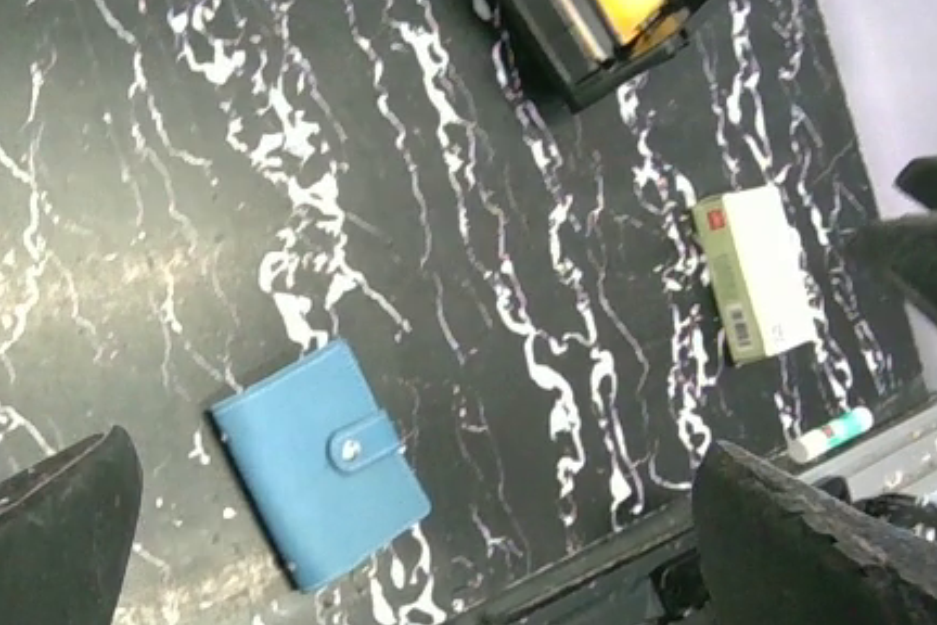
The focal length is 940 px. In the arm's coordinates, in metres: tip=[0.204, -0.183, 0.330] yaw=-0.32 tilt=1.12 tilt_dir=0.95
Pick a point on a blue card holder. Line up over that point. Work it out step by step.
Blue card holder: pixel (309, 432)
Where the gripper would land: (44, 474)
Offset right in the picture ≈ 0.120 m
Offset up in the picture ≈ 0.022 m
Picture right, in the arm's axes = (cos(yaw), sin(yaw)) = (cos(-0.32), sin(-0.32)) = (0.949, -0.315)
Picture up, in the arm's axes = (-sin(yaw), cos(yaw)) = (0.315, 0.949)
Move = offset right × picture right + offset up × picture up = 0.120 × (0.949, -0.315) + 0.022 × (0.315, 0.949) = (0.121, -0.017) m
Goal = tip + move = (0.204, -0.183) + (0.121, -0.017) = (0.325, -0.200) m
Length of the move = √(0.121² + (-0.017)²) = 0.122 m
Lined up before the move (within 0.02 m)? 0.122 ≥ 0.02, so no
